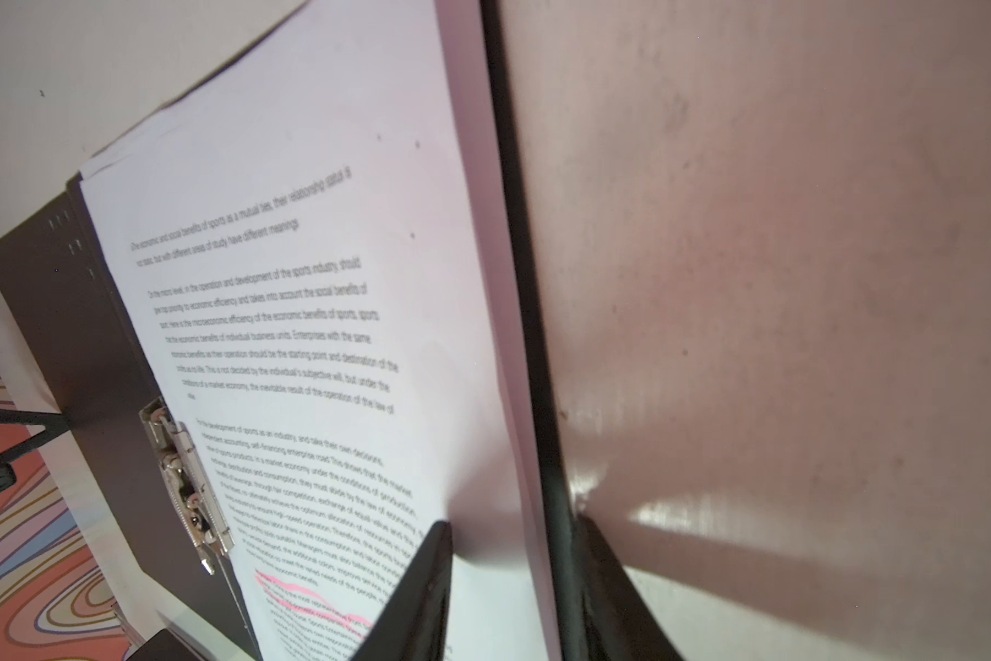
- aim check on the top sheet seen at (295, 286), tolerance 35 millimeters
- Nope
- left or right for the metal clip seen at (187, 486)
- Left
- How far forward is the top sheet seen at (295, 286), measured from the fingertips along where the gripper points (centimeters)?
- 4.0 centimeters
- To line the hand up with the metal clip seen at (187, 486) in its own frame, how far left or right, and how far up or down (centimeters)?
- 18.0 centimeters left and 8.2 centimeters down
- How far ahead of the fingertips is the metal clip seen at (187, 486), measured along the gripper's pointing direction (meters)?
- 0.090 meters
